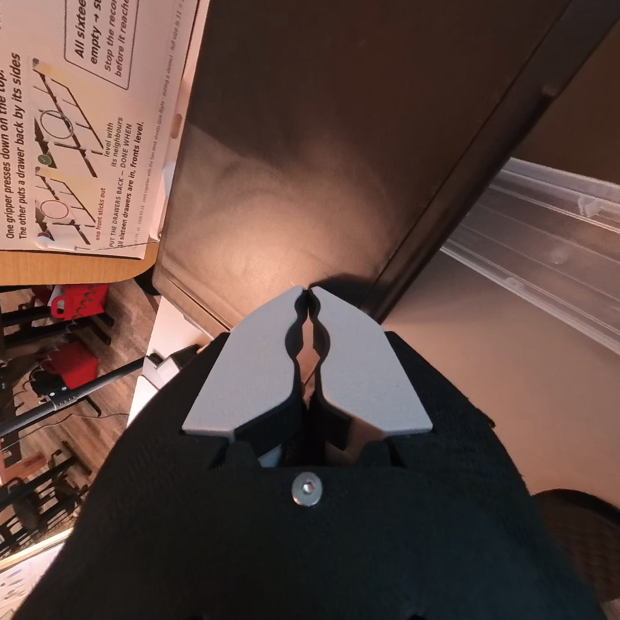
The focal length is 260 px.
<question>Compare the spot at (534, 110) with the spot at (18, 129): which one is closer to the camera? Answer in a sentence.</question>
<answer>I'd say the spot at (534, 110).</answer>
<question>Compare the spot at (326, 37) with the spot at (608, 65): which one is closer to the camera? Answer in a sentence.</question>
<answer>I'd say the spot at (326, 37).</answer>
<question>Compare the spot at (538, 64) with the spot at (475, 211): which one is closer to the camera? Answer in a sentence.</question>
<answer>I'd say the spot at (538, 64).</answer>
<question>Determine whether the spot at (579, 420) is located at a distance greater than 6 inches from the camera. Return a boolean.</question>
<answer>true</answer>
